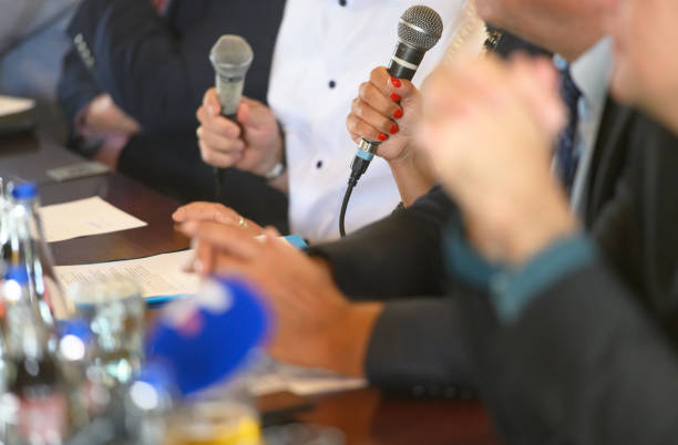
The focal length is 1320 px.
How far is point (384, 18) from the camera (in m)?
1.950
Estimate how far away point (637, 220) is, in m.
1.145
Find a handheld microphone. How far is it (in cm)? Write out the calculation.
Location: (401, 68)
Endpoints: (339, 229), (428, 8)
Apparent size = √((428 − 339)² + (229 − 8)²) = 238 px
Real size ≈ 28.7 cm
Depth = focal length × real size / apparent size = 1320 × 28.7 / 238 = 159.2 cm
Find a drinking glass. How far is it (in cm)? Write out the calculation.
Location: (112, 327)
Endpoints: (105, 280), (122, 383)
Apparent size = √((122 − 105)² + (383 − 280)²) = 104 px
Real size ≈ 8.7 cm
Depth = focal length × real size / apparent size = 1320 × 8.7 / 104 = 110.4 cm
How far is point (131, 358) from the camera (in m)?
1.105
